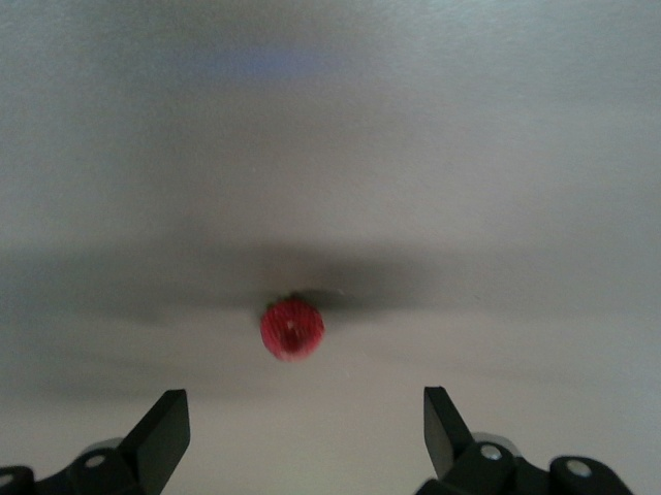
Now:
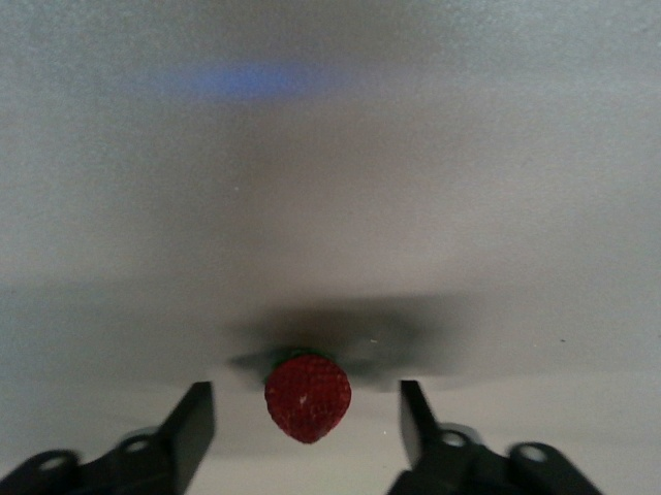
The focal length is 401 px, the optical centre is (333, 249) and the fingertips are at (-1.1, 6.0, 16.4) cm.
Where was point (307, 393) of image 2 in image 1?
[293, 322]
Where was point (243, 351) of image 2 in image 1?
[238, 297]
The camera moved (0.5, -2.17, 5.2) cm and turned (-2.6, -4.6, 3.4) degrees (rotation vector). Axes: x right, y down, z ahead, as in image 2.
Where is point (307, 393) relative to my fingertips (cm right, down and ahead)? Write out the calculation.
Match in image 1: (293, 322)
Lens distortion: small
Without the rotation = (293, 322) rotated by (2.6, 4.6, -3.4) degrees = (329, 304)
Shift in y = 304 − 393 = -89 px
Pixels from centre = 304 − 249 = 55 px
Depth = (focal length × move down − pixels from centre × move ahead) ÷ shift = (401 × (-2.17) − 55 × 5.2) ÷ (-89) = (-870.17 − 286) ÷ (-89) = -1156.17 ÷ (-89) = 13.0 cm
Right of the camera = (x − centre x) × depth ÷ focal length = (307 − 333) × 13.0 ÷ 401 = -0.8 cm
Down from the camera = (y − centre y) × depth ÷ focal length = (393 − 249) × 13.0 ÷ 401 = 4.7 cm
From the fingertips = (right, down, depth) − fingertips = (-0.8, 4.7, 13.0) − (-1.1, 6.0, 16.4) = (0.3, -1.3, -3.4) cm
Between the fingers? maybe
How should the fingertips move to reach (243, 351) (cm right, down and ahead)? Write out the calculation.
Match in image 1: (238, 297)
Lens distortion: small
Without the rotation = (238, 297) rotated by (2.6, 4.6, -3.4) degrees = (274, 283)
Shift in y = 283 − 351 = -68 px
Pixels from centre = 283 − 249 = 34 px
Depth = (focal length × move down − pixels from centre × move ahead) ÷ shift = (401 × (-2.17) − 34 × 5.2) ÷ (-68) = (-870.17 − 176.8) ÷ (-68) = -1046.97 ÷ (-68) = 15.4 cm
Right of the camera = (x − centre x) × depth ÷ focal length = (243 − 333) × 15.4 ÷ 401 = -3.5 cm
Down from the camera = (y − centre y) × depth ÷ focal length = (351 − 249) × 15.4 ÷ 401 = 3.9 cm
From the fingertips = (right, down, depth) − fingertips = (-3.5, 3.9, 15.4) − (-1.1, 6.0, 16.4) = (-2.4, -2.1, -1.0) cm
Between the fingers? no
